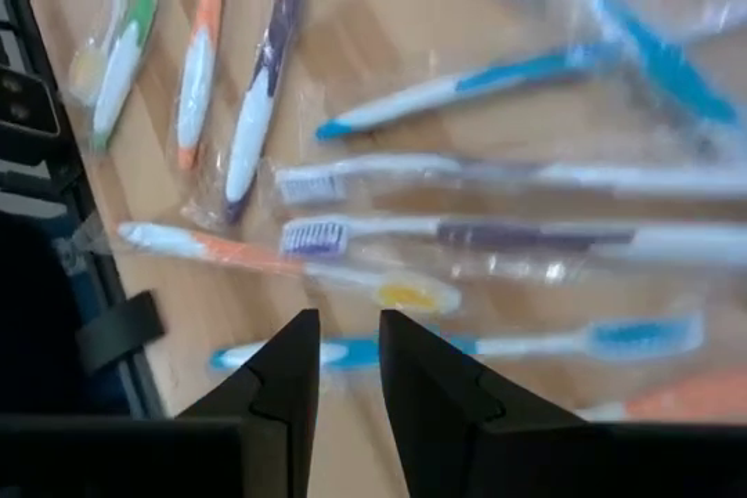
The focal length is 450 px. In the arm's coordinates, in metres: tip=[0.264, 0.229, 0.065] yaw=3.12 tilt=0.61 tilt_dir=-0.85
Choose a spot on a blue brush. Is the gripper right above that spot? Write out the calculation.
Blue brush: at (625, 340)
Spot straight below the gripper: (415, 312)
Offset right in the picture ≈ 0.067 m
Offset up in the picture ≈ -0.008 m
Picture right, in the arm's axes = (cos(yaw), sin(yaw)) = (cos(3.12), sin(3.12)) = (-1.000, 0.022)
Picture up, in the arm's axes = (-sin(yaw), cos(yaw)) = (-0.022, -1.000)
Move = offset right · picture right + offset up · picture up = 0.067 · (-1.000, 0.022) + (-0.008) · (-0.022, -1.000) = (-0.067, 0.009) m
New position = tip + move = (0.264, 0.229) + (-0.067, 0.009) = (0.197, 0.238) m
Distance to move = √((-0.067)² + 0.009²) = 0.068 m
Lined up (within 0.02 m)? 0.068 ≥ 0.02, so no
